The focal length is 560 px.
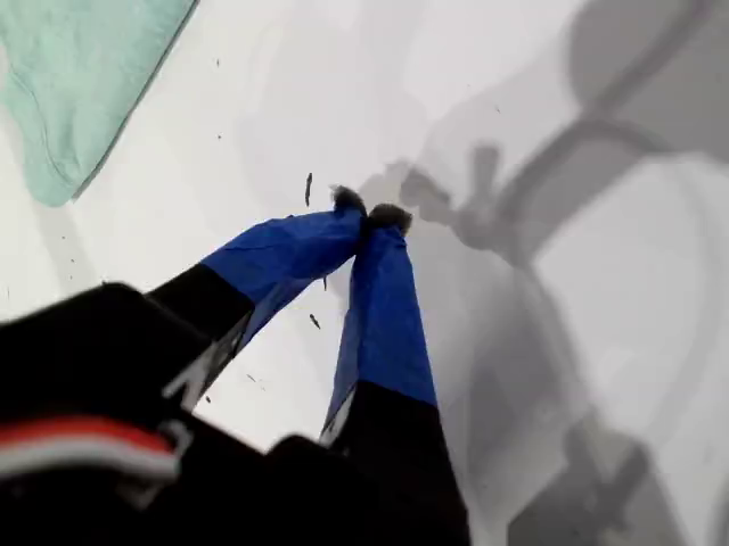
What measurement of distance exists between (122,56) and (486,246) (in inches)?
9.01

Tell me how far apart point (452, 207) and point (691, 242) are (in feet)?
0.232

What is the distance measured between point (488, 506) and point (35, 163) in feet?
1.200

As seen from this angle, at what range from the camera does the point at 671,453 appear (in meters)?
0.163

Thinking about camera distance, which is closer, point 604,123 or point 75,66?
point 604,123

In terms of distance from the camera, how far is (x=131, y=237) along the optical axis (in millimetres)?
318

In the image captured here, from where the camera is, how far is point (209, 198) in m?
0.265

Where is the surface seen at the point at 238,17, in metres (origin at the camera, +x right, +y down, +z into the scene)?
(-0.051, -0.107, 0.235)

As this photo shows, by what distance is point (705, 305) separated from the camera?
0.152 meters

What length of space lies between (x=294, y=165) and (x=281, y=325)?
71 millimetres

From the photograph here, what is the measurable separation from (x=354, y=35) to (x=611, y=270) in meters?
0.119

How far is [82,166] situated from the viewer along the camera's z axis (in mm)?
348

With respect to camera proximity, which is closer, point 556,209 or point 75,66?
point 556,209

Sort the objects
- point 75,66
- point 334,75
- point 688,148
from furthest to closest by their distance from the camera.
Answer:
point 75,66
point 334,75
point 688,148

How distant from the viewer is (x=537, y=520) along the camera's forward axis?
192 mm

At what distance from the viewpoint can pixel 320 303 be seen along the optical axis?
0.232m

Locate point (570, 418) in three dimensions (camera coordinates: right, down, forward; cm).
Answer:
(6.6, 4.6, 17.9)

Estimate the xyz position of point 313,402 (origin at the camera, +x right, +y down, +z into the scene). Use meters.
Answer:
(-0.021, 0.056, 0.244)

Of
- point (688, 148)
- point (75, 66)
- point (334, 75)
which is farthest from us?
point (75, 66)

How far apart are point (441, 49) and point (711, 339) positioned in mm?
118

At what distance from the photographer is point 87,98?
333 mm

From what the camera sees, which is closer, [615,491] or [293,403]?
[615,491]

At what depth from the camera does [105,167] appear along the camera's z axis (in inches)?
12.61
